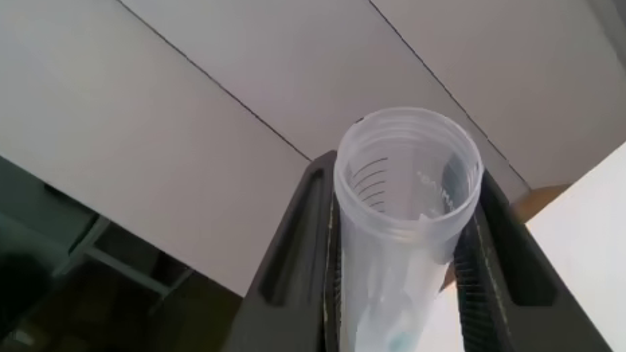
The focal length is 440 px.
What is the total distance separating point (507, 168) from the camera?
4.135ft

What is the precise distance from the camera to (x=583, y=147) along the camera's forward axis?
42.47 inches

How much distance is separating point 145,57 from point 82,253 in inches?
102.58

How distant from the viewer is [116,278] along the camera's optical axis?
3.265 m

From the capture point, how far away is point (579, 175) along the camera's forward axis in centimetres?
116.4

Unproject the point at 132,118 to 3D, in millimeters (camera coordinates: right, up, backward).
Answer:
(-389, 124, -984)

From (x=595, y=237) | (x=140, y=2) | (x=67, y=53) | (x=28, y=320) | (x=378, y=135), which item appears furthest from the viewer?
(x=28, y=320)

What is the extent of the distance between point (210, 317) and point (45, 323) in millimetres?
1150

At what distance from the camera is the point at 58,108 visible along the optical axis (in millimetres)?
914

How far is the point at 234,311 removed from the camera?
2.509 m

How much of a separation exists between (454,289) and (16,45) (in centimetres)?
92.4

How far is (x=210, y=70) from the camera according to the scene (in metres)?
1.077

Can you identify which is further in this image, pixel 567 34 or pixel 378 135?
pixel 567 34

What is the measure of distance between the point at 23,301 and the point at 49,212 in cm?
61.6

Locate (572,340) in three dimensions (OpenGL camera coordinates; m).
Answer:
(0.043, -0.027, -0.067)

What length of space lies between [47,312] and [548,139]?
3.162 meters

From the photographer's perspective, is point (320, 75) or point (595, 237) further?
point (320, 75)

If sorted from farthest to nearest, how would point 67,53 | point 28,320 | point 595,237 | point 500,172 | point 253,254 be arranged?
point 28,320
point 500,172
point 253,254
point 67,53
point 595,237

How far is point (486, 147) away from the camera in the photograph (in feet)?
3.991

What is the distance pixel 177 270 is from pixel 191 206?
2.673 m

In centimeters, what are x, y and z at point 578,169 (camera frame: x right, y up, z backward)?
(74.5, 1.7, -115.3)

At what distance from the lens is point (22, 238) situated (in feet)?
10.386

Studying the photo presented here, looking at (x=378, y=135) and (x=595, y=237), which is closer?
(x=378, y=135)
